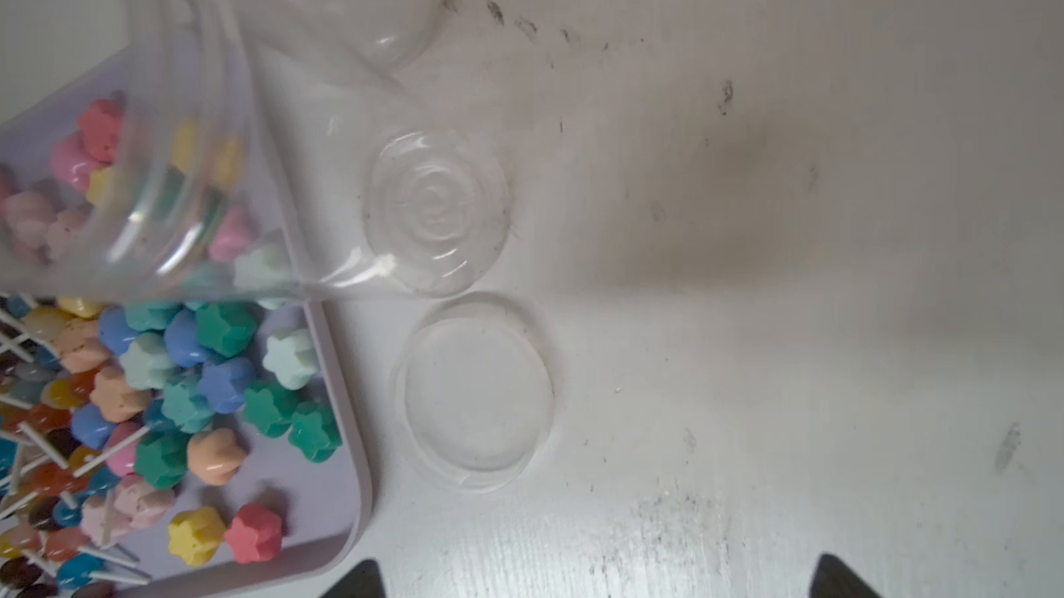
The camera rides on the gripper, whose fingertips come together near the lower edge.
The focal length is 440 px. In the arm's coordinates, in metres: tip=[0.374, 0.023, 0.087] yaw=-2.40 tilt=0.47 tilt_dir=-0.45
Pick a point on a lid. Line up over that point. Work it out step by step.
Lid: pixel (472, 387)
Spot straight below the gripper: (626, 468)
Error right in the image: about -0.064 m
Error up in the image: about 0.028 m
Image right, in the arm's axes = (cos(yaw), sin(yaw)) = (cos(-2.40), sin(-2.40)) = (-0.737, -0.675)
Image up, in the arm's axes = (-sin(yaw), cos(yaw)) = (0.675, -0.737)
Move = error right * image right + error up * image up = -0.064 * (-0.737, -0.675) + 0.028 * (0.675, -0.737) = (0.066, 0.023) m
Goal = tip + move = (0.374, 0.023) + (0.066, 0.023) = (0.440, 0.046) m
Distance to move = sqrt(0.066^2 + 0.023^2) = 0.070 m
Lined up already (within 0.02 m)? 0.070 >= 0.02, so no
